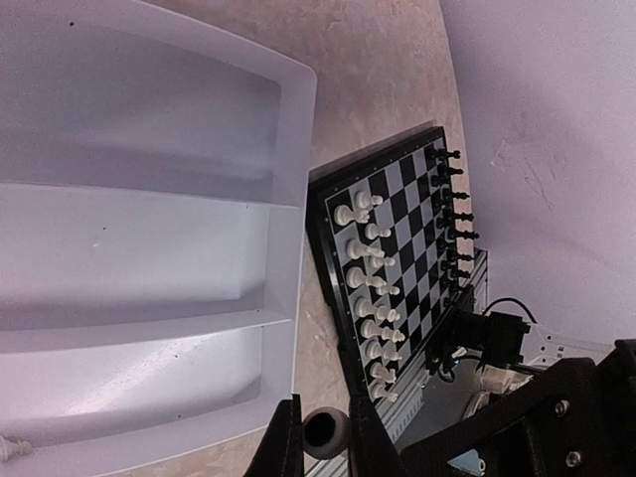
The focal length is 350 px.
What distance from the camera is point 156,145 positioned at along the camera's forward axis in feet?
0.639

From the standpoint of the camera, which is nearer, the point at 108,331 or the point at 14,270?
the point at 14,270

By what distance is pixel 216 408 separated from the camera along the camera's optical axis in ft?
0.791

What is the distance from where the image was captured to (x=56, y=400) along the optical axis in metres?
0.153

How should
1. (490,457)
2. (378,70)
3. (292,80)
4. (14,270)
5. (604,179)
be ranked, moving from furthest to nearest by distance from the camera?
(604,179) → (378,70) → (292,80) → (14,270) → (490,457)

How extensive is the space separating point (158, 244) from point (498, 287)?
743mm

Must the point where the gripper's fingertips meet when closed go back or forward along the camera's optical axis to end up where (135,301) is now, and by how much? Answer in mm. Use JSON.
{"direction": "forward", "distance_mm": 99}

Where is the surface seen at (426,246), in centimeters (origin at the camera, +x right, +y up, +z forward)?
(13.9, -1.0, 44.1)

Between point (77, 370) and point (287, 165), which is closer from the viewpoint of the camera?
point (77, 370)

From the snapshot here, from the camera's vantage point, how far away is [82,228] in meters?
0.167

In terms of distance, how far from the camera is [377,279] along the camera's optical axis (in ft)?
1.021

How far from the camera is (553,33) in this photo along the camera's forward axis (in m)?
0.432

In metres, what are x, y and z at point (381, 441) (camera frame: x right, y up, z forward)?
(0.014, -0.046, 0.070)

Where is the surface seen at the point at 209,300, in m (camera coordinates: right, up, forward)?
(-0.076, -0.043, 0.233)

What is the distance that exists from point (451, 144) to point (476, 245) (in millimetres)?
298

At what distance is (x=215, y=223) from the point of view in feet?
0.762

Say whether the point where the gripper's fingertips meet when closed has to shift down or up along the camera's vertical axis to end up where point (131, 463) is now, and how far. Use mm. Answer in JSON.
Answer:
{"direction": "down", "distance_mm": 84}

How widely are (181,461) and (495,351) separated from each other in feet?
1.582

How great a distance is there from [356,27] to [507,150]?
422 millimetres

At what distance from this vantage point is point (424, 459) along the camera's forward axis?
10.2 centimetres

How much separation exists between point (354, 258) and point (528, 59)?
1.640 feet

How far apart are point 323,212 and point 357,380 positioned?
0.191 metres

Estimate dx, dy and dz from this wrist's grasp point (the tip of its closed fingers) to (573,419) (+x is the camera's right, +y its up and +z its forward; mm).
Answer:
(94, -17, 0)

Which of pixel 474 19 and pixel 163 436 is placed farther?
pixel 474 19

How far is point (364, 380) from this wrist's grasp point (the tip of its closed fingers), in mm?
294

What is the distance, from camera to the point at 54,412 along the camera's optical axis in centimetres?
15.1

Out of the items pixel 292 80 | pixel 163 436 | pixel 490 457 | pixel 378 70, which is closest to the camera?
pixel 490 457
